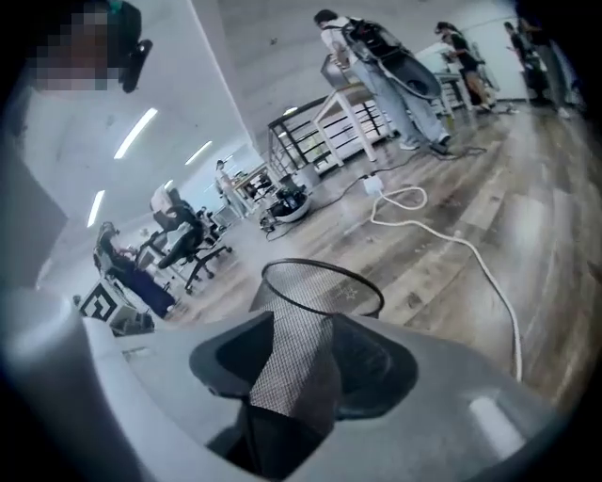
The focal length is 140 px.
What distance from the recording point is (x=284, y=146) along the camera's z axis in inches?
72.04

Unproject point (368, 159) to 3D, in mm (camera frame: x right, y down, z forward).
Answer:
(770, -938, 1422)

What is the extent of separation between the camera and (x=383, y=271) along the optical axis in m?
0.355

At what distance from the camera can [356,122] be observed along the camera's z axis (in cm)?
106.0

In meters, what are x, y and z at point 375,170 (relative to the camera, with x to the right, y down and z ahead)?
(0.593, -0.559, 0.993)

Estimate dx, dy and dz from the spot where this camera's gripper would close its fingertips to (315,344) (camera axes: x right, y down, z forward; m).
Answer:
(0.037, 0.173, 0.163)

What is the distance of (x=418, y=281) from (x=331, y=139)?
92.65 inches

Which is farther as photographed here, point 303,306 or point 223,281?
point 223,281

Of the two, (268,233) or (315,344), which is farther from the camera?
(268,233)

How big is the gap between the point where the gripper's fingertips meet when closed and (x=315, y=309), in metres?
0.314

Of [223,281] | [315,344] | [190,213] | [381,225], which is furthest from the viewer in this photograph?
[190,213]

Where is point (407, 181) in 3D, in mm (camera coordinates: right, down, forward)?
(569, -319, 624)

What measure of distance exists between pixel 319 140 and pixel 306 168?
0.710m

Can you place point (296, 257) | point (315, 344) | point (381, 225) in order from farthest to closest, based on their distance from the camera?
point (296, 257)
point (381, 225)
point (315, 344)

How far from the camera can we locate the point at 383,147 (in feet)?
5.094

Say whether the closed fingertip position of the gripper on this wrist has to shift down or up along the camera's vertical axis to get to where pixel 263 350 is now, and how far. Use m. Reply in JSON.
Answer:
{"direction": "down", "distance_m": 0.020}

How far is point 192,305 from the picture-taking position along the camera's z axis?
100.3 centimetres

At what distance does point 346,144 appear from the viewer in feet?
6.497

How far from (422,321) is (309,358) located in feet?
0.811

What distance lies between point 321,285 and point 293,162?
2007 mm

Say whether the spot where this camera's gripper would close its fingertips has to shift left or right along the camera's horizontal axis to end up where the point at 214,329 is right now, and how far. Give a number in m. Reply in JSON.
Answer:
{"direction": "left", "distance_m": 0.036}

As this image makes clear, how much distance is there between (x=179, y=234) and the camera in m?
1.164

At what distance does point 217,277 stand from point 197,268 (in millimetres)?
519

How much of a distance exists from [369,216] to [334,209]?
298mm

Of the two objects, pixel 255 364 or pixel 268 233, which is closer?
pixel 255 364

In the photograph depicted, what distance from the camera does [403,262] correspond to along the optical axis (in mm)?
338

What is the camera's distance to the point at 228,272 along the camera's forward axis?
1075 millimetres
